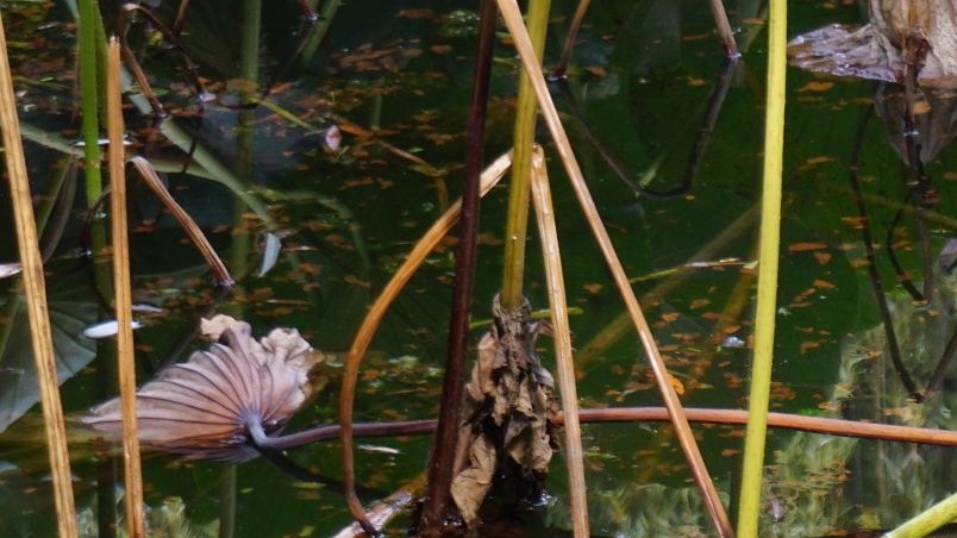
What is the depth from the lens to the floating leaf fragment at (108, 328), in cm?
1069.3
